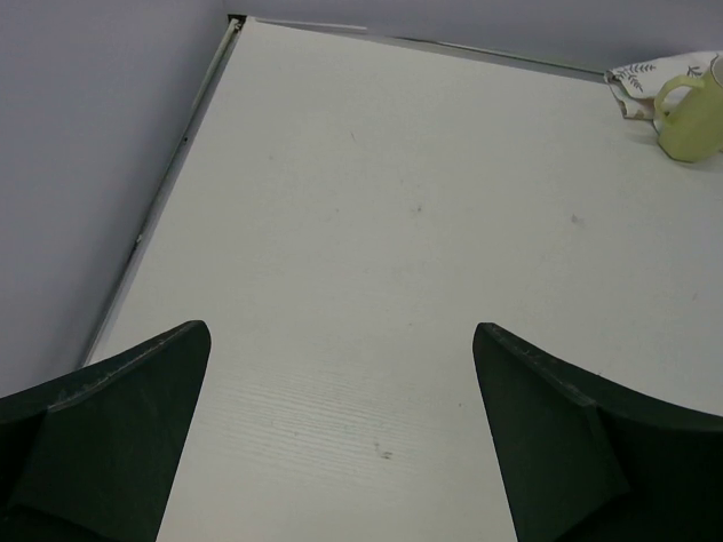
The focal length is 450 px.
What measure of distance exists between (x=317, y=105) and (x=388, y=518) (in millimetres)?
486

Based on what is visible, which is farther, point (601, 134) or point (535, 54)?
point (535, 54)

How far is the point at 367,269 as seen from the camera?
481mm

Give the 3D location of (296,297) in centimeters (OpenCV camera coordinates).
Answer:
(-6.7, 2.8, 46.0)

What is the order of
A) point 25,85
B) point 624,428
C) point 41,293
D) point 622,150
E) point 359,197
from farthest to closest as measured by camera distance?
1. point 622,150
2. point 359,197
3. point 41,293
4. point 25,85
5. point 624,428

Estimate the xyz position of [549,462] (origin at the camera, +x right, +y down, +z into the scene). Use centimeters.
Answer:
(3.9, 4.0, 9.1)

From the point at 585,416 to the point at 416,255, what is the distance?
0.420 metres

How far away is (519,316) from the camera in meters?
0.469

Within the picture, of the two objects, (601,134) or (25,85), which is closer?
(25,85)

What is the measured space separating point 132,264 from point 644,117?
2.274 ft

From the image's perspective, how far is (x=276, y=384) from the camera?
417 millimetres

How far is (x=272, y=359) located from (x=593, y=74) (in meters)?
0.624

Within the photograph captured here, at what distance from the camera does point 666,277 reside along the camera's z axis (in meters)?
0.506

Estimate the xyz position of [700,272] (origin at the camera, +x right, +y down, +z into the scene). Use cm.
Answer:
(39.1, 0.2, 51.2)

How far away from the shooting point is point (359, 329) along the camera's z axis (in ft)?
1.464

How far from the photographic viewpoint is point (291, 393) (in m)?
0.414

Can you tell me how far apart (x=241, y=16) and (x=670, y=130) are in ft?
2.057

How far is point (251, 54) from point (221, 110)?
0.375 ft

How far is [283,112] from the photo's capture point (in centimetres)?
58.0

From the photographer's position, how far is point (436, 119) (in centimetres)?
59.4

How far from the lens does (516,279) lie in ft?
1.604

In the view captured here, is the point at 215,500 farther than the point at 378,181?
No

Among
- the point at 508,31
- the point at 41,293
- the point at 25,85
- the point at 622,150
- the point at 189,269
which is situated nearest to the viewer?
the point at 25,85
